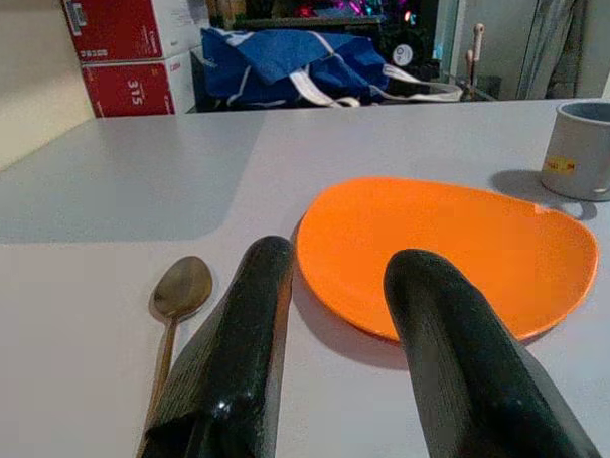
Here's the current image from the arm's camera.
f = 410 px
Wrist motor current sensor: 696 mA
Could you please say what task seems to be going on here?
The robot seems to be handling tableware on a table, though the exact task isn't clear.
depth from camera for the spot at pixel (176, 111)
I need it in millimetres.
765 millimetres from the camera.
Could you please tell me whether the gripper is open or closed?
The gripper is open, with a clear gap between its two fingers.
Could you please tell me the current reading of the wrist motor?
The wrist motor current reading is 696 mA.
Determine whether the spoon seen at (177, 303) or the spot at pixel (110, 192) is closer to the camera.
Should be the spoon seen at (177, 303).
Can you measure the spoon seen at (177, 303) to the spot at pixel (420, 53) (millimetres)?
I'd say 919 millimetres.
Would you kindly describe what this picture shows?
Two dark gripper fingers reach over a pale table holding an orange plate, a spoon and a grey cup, with red and white boxes and a blue bag in the background.
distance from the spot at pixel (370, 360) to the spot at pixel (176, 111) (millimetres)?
Just about 663 millimetres.
